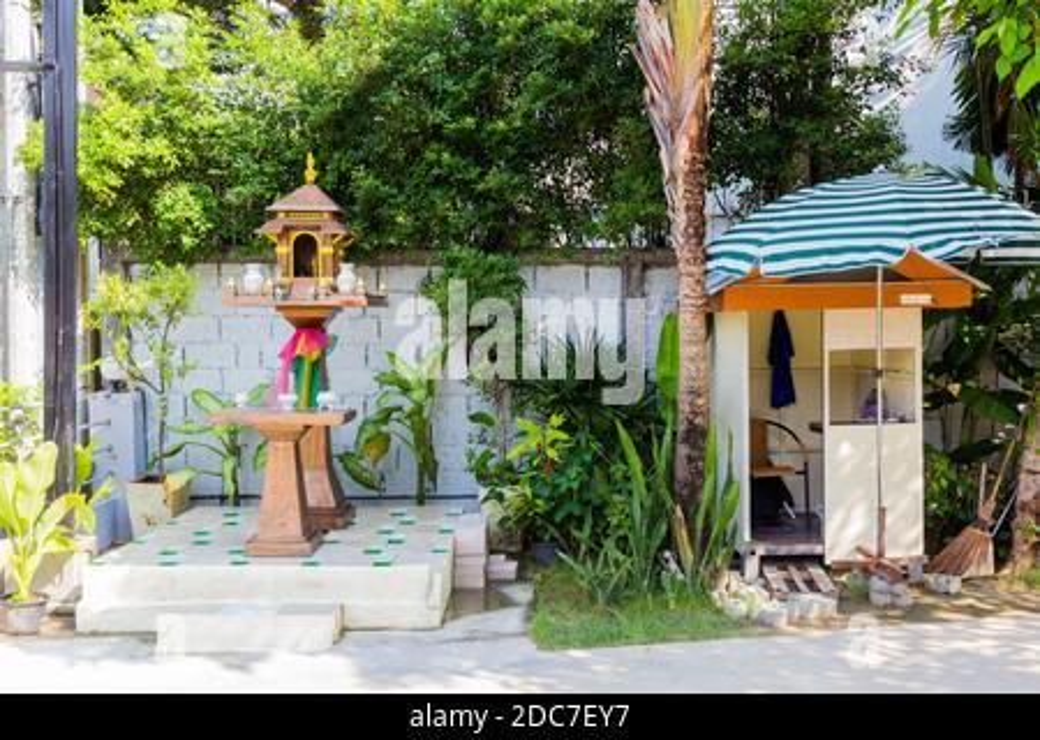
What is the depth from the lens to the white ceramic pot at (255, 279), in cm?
823.4
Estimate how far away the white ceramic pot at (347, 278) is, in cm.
832.0
